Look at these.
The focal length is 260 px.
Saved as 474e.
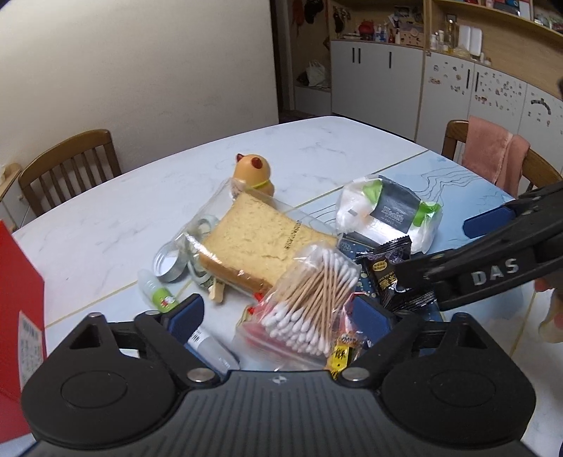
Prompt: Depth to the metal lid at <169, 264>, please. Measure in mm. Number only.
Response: 237

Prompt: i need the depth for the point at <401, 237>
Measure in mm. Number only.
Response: 225

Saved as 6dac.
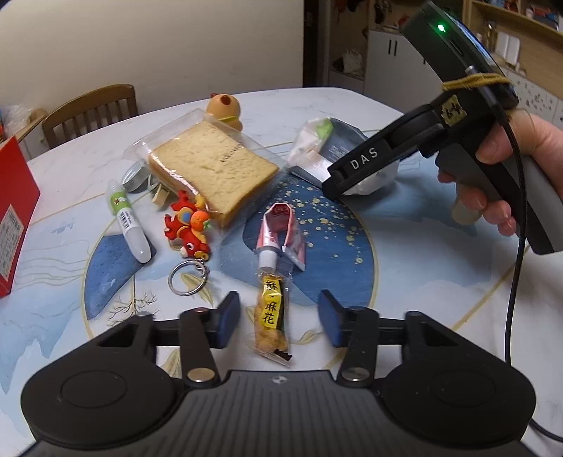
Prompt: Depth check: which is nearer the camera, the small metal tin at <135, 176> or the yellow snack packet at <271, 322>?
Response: yellow snack packet

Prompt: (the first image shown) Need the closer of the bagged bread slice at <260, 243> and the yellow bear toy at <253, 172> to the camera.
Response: bagged bread slice

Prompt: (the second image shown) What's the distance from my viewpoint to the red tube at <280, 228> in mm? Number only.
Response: 187

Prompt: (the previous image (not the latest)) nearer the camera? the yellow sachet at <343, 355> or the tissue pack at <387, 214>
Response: yellow sachet

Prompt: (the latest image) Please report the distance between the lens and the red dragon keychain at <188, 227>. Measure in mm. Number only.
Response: 194

